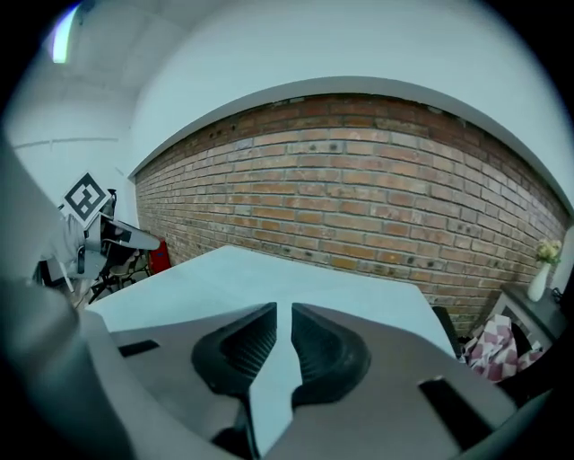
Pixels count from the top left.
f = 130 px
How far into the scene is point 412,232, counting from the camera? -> ~0.424 metres
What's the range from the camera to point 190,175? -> ~0.814 metres
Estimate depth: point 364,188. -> ~0.464 metres
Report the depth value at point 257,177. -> ~0.622 metres
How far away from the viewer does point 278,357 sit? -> ~0.176 metres
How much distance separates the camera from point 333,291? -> ~0.341 metres
